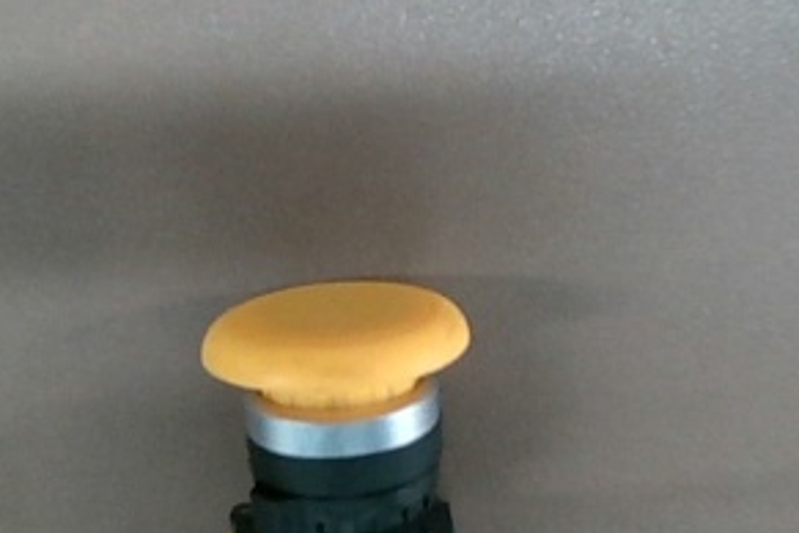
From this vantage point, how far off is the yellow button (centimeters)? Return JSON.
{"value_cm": 15.3}
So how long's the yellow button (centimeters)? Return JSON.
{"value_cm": 3.9}
